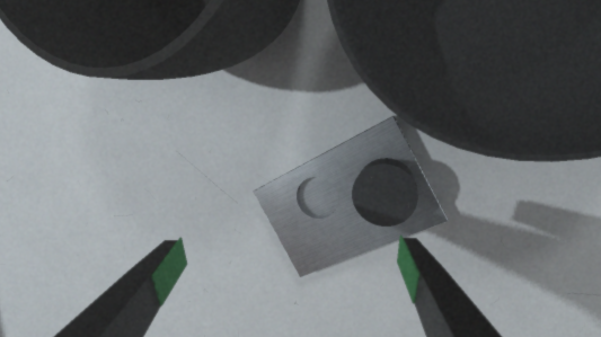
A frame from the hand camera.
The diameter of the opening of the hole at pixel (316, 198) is 0.028m.
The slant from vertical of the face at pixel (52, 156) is 90 degrees.
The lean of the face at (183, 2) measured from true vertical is 90 degrees.
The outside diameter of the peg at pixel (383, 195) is 0.034m.
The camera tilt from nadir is 22 degrees.
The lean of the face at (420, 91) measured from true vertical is 41 degrees.
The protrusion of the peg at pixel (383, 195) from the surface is 0.020m.
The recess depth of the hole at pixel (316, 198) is 0.005m.
